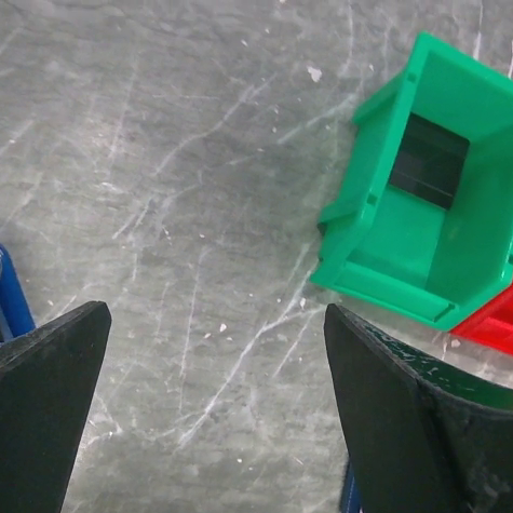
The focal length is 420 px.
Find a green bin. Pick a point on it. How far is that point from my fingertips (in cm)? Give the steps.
Where the fingertips would meet: at (235, 315), depth ≈ 14.9 cm
Green bin: at (423, 226), depth ≈ 36.3 cm
Ahead = object depth − fingertip depth = 36.3 − 14.9 = 21.4 cm
Right of the fingertips ≈ 16.4 cm
Down from the fingertips ≈ -5.0 cm
Distance = √(ahead² + right² + down²) = √(21.4² + 16.4² + (-5.0)²) = 27.4 cm
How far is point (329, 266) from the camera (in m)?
0.297
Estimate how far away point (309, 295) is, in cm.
34.0
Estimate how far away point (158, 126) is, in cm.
32.3
